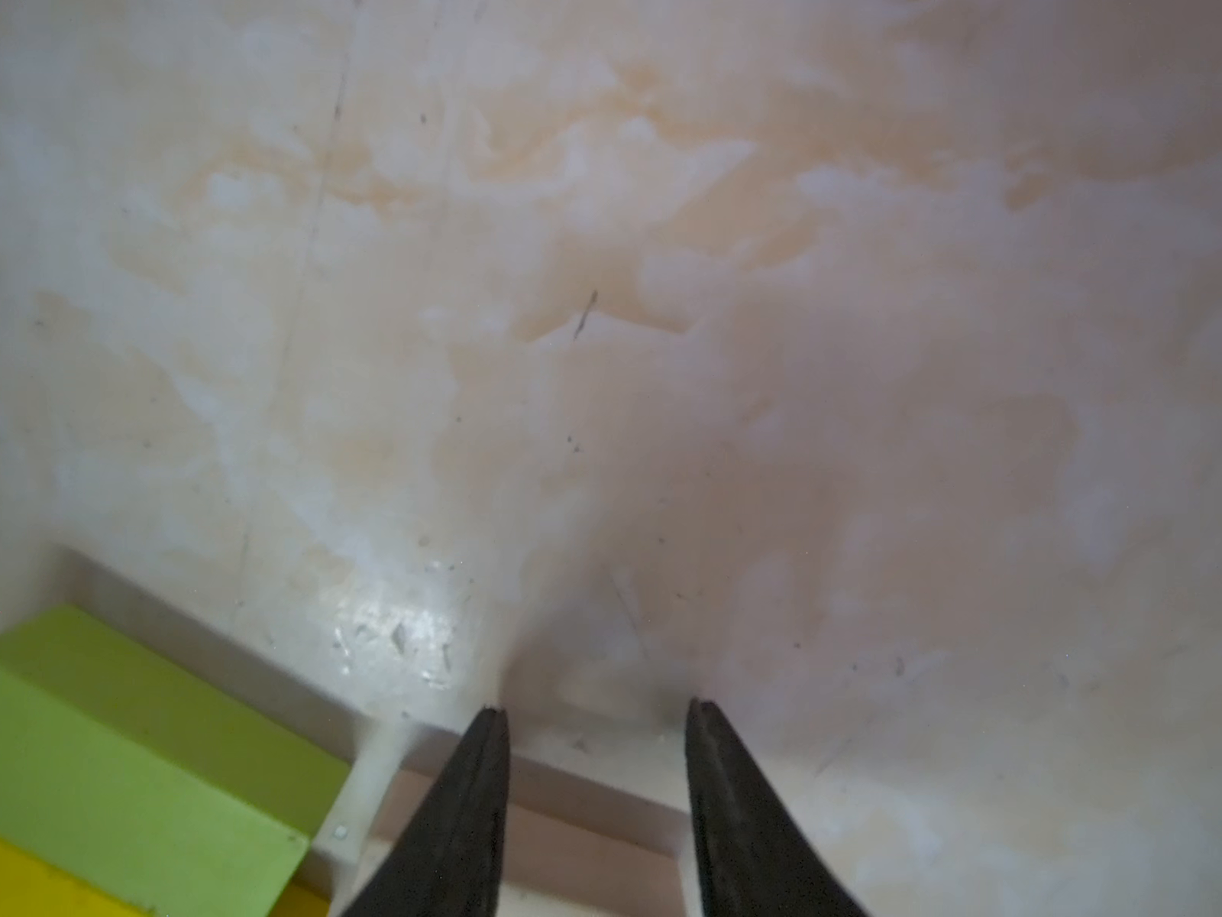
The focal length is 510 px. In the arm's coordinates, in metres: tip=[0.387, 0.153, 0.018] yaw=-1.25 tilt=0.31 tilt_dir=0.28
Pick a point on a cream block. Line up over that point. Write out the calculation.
Cream block: at (596, 834)
Spot straight below the gripper: (598, 715)
Offset right in the image ≈ 0.000 m
Offset up in the image ≈ -0.025 m
Image right, in the arm's axes = (cos(yaw), sin(yaw)) = (cos(-1.25), sin(-1.25)) = (0.315, -0.949)
Image up, in the arm's axes = (-sin(yaw), cos(yaw)) = (0.949, 0.315)
Move = offset right × image right + offset up × image up = 0.000 × (0.315, -0.949) + (-0.025) × (0.949, 0.315) = (-0.024, -0.008) m
New position = tip + move = (0.387, 0.153) + (-0.024, -0.008) = (0.363, 0.145) m
Length of the move = √((-0.024)² + (-0.008)²) = 0.025 m
Lined up to begin with (within 0.02 m)? 0.025 ≥ 0.02, so no
